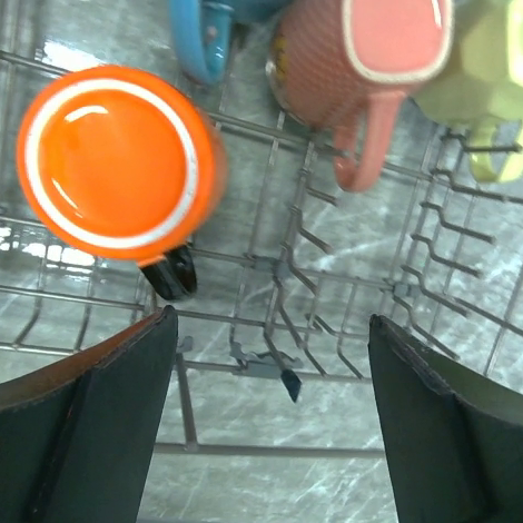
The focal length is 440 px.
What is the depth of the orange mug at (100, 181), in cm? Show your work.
Real size ~ 8.0 cm
Endpoints: (55, 233), (178, 92)
Size in the image = sqrt((178 - 55)**2 + (233 - 92)**2) = 187 px
Depth = focal length * real size / size in the image = 440 * 8.0 / 187 = 18.8 cm
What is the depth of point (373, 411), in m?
0.423
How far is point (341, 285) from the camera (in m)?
0.375
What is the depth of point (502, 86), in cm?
21.3
